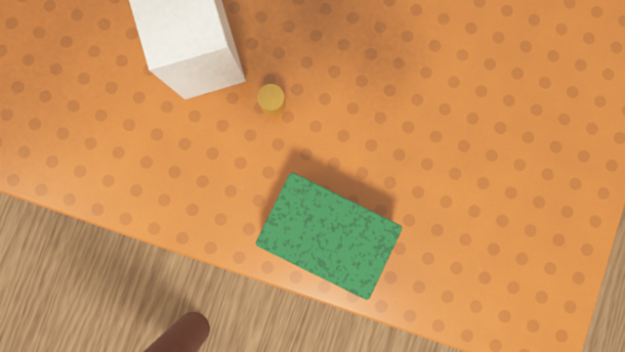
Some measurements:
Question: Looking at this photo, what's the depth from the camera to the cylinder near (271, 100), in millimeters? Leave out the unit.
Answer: 334

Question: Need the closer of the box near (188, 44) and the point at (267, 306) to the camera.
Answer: box near (188, 44)

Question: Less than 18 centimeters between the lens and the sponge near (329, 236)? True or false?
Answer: false

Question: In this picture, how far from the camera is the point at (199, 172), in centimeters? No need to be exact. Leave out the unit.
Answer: 35

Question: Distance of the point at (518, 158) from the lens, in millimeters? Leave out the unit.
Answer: 358

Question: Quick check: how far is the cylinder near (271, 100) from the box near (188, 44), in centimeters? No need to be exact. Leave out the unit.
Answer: 8

